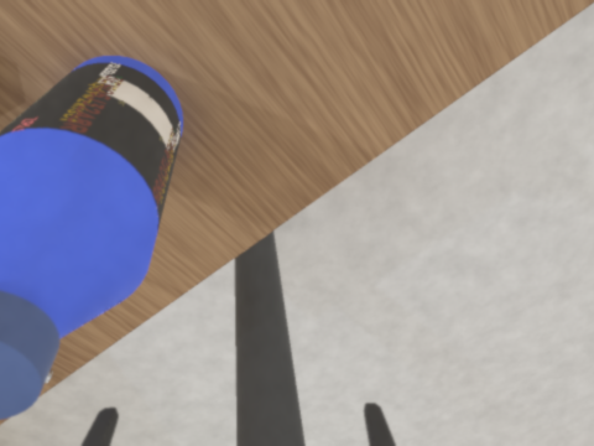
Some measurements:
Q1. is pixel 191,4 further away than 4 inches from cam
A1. Yes

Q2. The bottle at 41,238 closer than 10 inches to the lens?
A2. Yes

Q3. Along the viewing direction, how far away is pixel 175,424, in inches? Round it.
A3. 58

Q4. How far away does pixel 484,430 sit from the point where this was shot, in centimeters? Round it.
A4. 174

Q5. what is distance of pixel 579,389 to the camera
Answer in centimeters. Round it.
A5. 167

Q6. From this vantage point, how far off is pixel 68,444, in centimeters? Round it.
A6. 147

